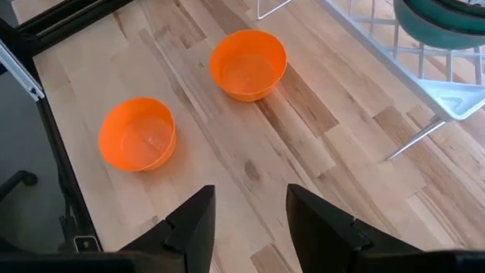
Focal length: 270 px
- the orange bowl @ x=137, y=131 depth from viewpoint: 455 millimetres
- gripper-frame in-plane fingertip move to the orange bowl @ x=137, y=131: left 164 millimetres and down 74 millimetres
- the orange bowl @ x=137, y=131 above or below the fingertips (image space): above
